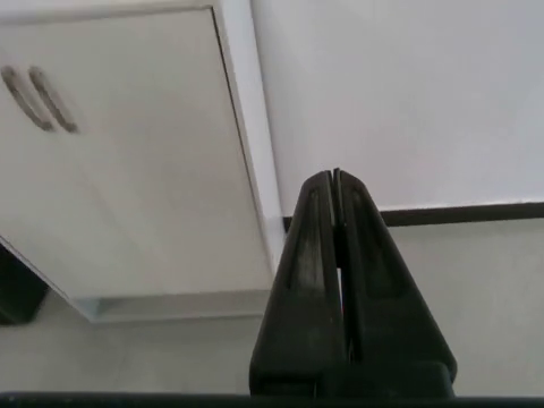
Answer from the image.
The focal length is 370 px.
**How much distance separates the camera from the spot at pixel (70, 79)? A rough figure will do. Don't use digits.**
Twenty-three inches

**Could you estimate how far the spot at pixel (5, 111) is from the camera? A rough figure will do. Don't use digits.**
Twenty-five inches

**Can you see whether the spot at pixel (132, 333) or the spot at pixel (91, 40) is farther from the camera?**
The spot at pixel (132, 333)

**Camera-to-spot at pixel (110, 346) range? A rough figure will do. Don't use digits.**
Forty-one inches

